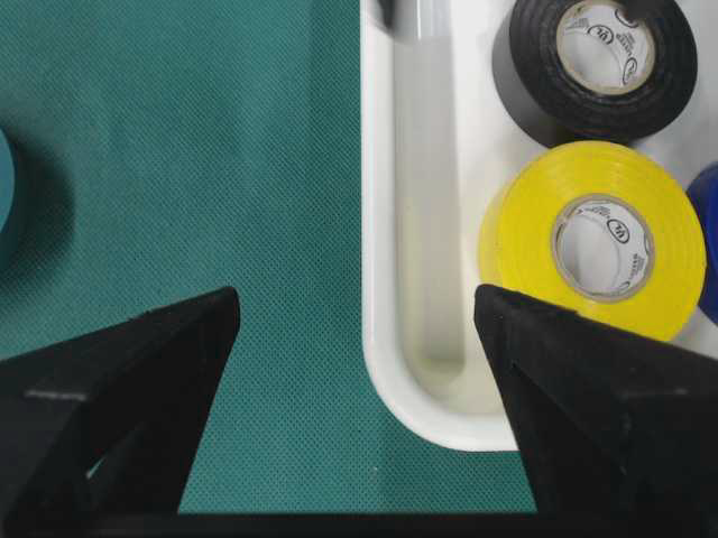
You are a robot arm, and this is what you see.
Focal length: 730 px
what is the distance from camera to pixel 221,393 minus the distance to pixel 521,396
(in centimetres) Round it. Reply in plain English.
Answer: Roughly 10 cm farther from the camera.
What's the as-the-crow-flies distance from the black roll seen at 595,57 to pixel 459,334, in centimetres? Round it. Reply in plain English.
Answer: About 12 cm apart.
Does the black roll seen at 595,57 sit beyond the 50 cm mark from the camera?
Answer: no
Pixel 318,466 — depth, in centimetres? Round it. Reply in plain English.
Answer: Close to 23 cm.
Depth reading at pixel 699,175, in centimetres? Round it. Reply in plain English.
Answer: It's roughly 27 cm from the lens.
